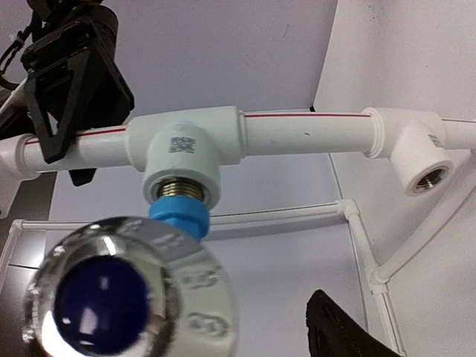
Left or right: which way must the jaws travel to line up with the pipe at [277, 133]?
Right
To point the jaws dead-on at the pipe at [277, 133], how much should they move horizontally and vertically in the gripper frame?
Right by 2.3 centimeters / up by 5.0 centimeters
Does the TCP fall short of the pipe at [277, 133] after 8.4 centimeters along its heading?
No
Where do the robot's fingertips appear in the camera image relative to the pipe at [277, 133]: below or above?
Below
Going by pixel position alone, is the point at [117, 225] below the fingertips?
No
